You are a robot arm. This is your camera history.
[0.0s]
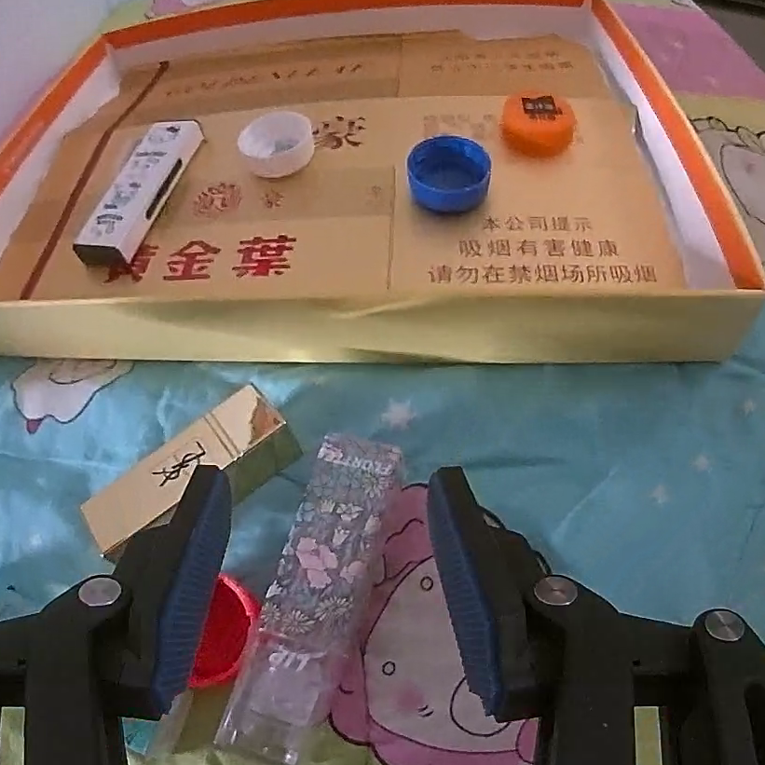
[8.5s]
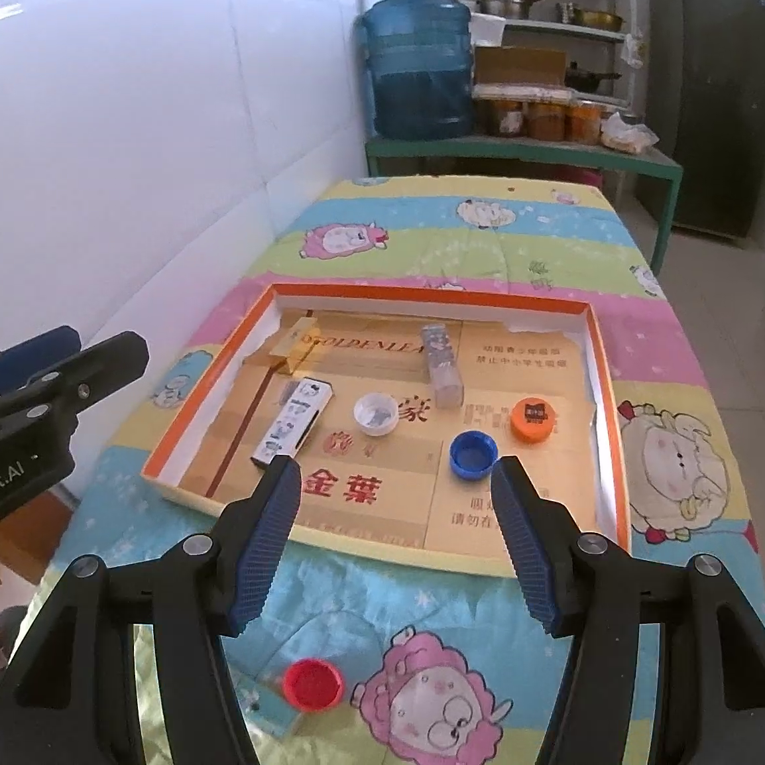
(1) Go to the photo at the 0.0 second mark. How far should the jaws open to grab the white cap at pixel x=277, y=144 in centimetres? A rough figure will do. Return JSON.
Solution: {"estimate_cm": 3}
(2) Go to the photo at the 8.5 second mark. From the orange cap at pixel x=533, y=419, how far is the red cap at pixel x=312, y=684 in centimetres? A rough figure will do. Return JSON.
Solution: {"estimate_cm": 21}
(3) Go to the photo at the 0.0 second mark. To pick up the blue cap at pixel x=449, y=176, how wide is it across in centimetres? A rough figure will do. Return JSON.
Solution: {"estimate_cm": 3}
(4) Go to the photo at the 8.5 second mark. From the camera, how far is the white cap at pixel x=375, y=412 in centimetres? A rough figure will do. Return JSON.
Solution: {"estimate_cm": 28}
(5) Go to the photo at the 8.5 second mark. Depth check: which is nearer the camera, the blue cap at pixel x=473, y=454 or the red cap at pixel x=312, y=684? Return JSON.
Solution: {"estimate": "red cap"}
